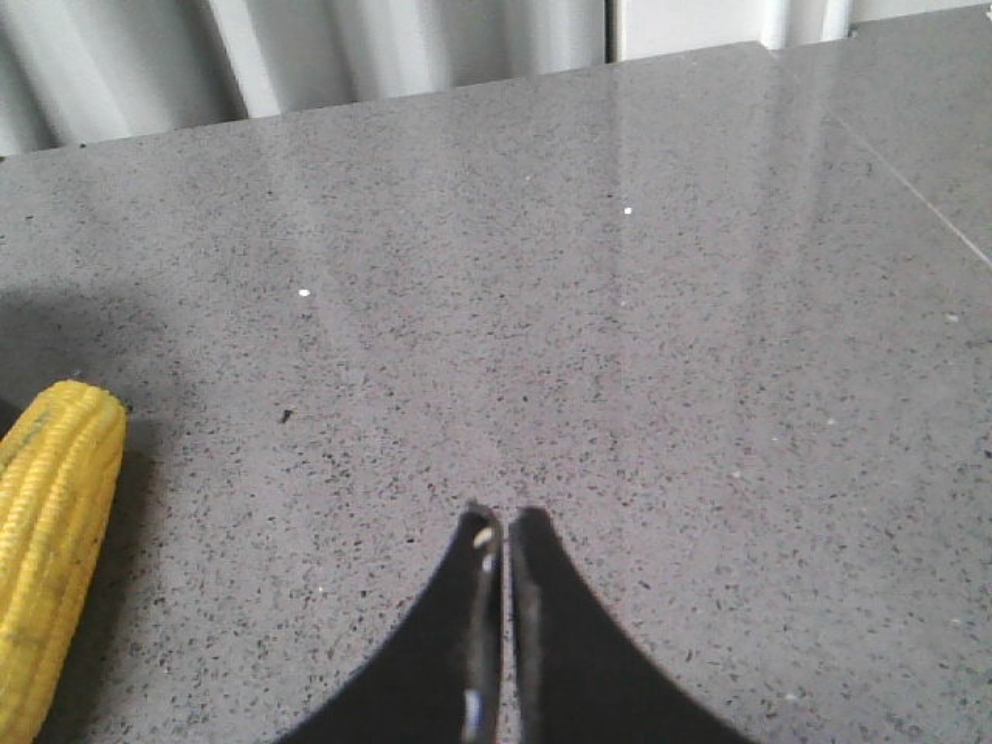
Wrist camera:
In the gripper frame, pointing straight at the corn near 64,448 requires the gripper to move down.
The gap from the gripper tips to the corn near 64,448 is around 245 mm.
